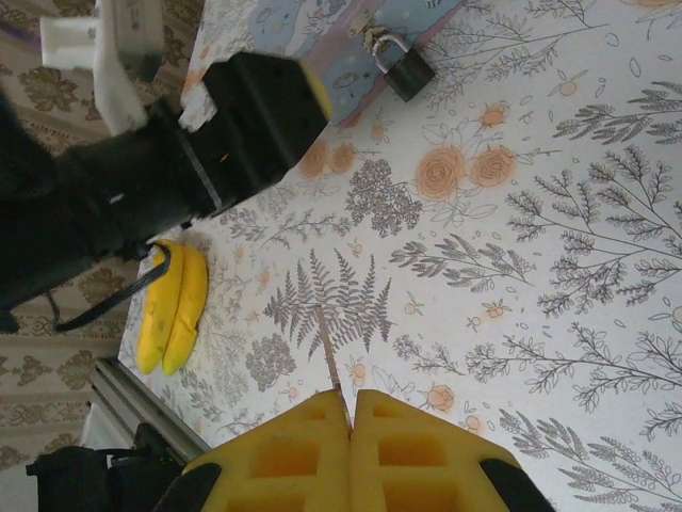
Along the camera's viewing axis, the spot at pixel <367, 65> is 341 millimetres out.
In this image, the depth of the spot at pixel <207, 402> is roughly 466 millimetres.
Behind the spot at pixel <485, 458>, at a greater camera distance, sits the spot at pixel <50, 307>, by 581 millimetres.
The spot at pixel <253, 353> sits 426 millimetres from the camera.
